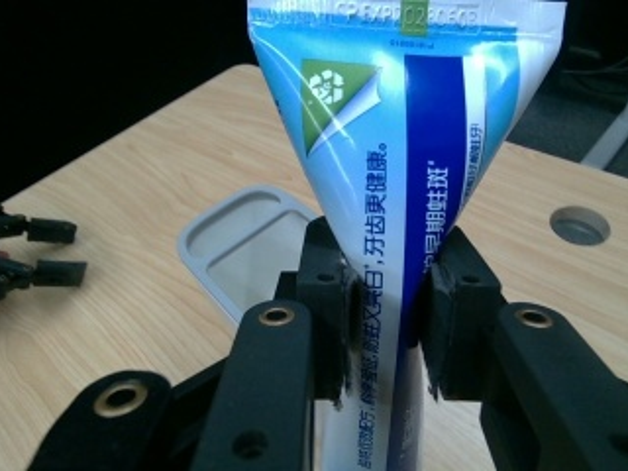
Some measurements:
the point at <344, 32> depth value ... 7.2 cm
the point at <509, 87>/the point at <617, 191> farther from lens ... the point at <617, 191>
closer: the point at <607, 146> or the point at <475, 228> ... the point at <475, 228>
